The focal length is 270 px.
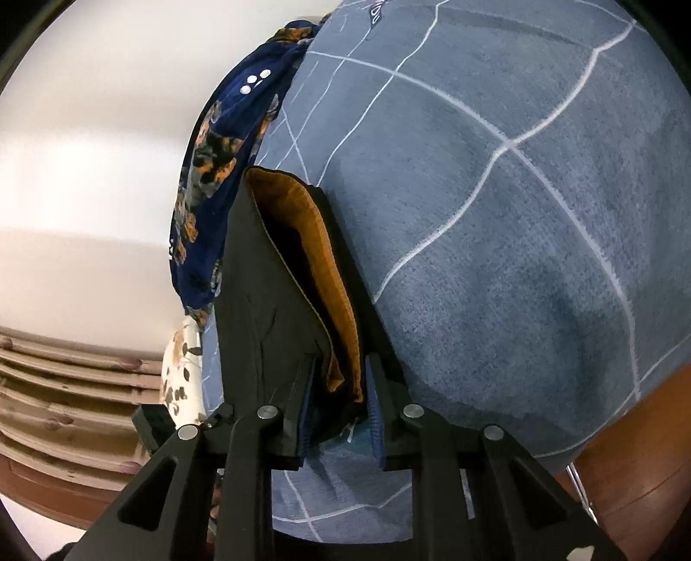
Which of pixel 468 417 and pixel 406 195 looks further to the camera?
pixel 406 195

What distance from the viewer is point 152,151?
48.8 centimetres

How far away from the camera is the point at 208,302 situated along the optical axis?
70.3 cm

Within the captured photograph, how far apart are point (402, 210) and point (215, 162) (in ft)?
1.560

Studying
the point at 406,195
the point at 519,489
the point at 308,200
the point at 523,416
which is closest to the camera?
the point at 519,489

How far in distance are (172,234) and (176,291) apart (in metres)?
0.256

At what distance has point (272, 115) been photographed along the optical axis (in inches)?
16.21

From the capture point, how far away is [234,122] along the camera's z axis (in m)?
0.400

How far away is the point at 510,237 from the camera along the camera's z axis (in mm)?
81

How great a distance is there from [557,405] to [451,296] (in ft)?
0.199

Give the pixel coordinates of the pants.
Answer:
(268, 302)

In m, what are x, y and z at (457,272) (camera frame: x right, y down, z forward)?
(0.046, -0.009, 0.101)

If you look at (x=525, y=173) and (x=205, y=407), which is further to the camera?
(x=205, y=407)

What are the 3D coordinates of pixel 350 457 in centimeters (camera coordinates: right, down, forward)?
(0.4, 10.1, 14.1)

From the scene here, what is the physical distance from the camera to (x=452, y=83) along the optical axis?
0.332ft

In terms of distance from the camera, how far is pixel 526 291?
0.248ft

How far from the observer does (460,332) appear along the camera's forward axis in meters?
0.097

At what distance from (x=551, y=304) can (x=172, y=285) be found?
1.015 meters

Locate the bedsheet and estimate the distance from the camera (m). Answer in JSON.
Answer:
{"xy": [518, 215], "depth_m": 0.078}
